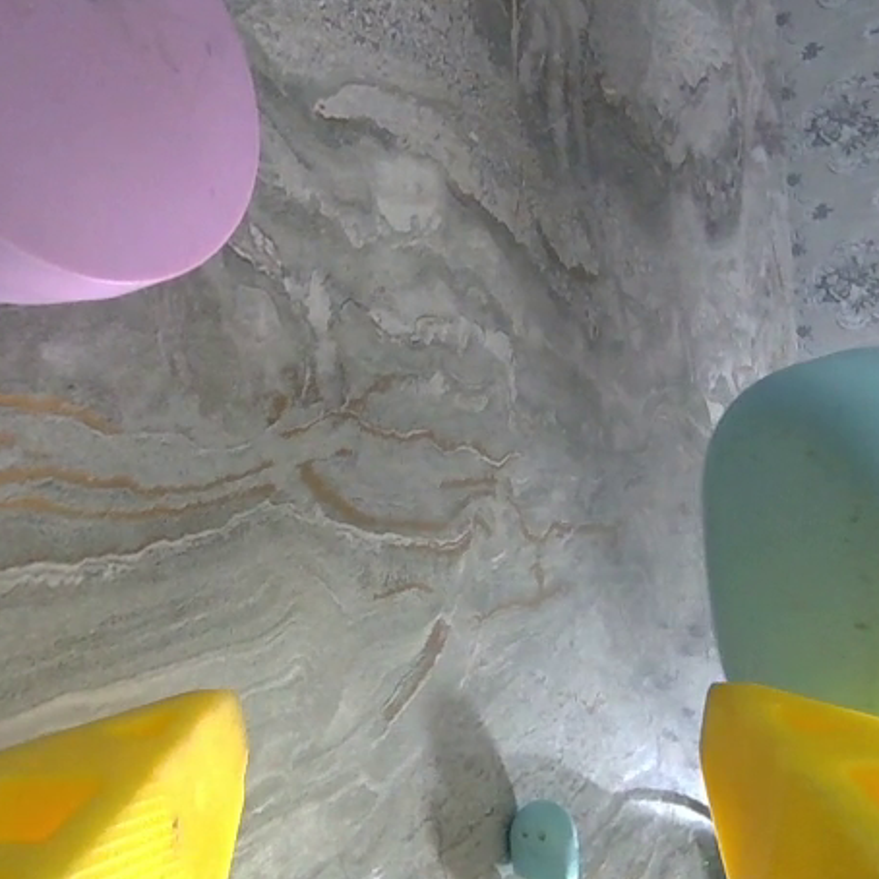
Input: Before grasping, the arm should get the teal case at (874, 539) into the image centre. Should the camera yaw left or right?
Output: Right.
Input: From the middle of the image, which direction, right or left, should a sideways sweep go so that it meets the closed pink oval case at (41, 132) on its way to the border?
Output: Left.
